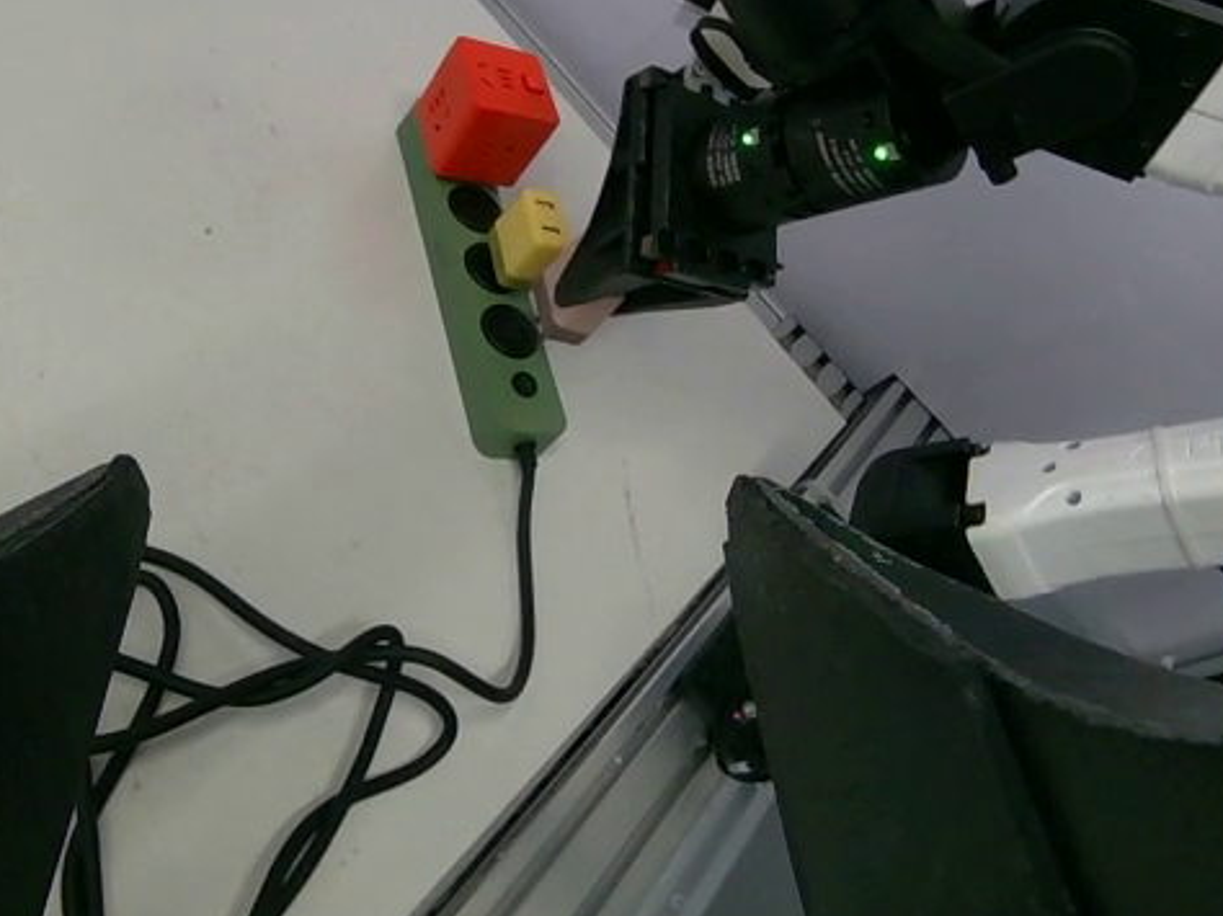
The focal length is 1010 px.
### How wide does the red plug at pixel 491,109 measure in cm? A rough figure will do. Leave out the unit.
8

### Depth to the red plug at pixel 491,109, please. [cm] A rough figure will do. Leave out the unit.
57

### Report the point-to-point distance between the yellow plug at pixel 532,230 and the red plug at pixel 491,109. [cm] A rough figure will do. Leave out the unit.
8

